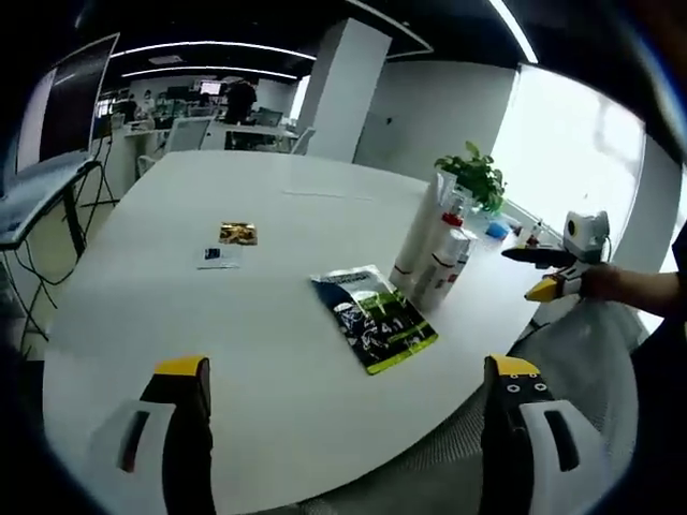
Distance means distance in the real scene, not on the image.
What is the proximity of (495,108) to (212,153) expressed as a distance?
2873 millimetres

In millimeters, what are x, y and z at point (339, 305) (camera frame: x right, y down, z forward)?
(-10, 60, 275)

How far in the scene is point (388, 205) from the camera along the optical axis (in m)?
0.71

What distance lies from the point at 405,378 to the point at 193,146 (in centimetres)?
196.4

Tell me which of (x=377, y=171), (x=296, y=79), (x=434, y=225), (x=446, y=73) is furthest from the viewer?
(x=296, y=79)

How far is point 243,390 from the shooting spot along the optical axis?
0.512 feet

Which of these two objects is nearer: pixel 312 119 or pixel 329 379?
pixel 329 379

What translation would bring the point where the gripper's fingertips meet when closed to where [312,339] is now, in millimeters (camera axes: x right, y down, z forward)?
(-34, 37, 103)

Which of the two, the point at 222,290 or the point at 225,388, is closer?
the point at 225,388

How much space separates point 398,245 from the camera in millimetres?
476

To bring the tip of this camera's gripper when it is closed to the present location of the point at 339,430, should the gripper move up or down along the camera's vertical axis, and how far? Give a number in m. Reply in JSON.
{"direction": "down", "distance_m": 0.096}

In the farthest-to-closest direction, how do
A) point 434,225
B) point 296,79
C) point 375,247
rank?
point 296,79 → point 375,247 → point 434,225

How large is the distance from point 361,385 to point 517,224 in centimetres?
173.4

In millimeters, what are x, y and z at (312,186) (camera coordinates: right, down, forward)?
(-108, -216, 669)

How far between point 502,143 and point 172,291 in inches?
114.64

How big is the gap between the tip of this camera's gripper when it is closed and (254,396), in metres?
0.11

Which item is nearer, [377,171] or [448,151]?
[377,171]

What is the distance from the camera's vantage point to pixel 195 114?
8.144ft

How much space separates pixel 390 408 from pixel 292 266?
227 millimetres

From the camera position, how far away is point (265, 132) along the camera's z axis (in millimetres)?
2106

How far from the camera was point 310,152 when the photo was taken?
2818 mm

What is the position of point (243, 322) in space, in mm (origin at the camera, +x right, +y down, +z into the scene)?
(-111, 70, 216)

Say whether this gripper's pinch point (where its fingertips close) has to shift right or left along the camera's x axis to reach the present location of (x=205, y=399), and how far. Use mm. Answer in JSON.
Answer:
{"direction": "left", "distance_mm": 60}

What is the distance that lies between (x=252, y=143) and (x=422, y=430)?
9.874 feet

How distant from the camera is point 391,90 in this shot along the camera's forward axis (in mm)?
2992

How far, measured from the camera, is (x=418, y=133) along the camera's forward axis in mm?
2778

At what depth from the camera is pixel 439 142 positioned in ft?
8.35
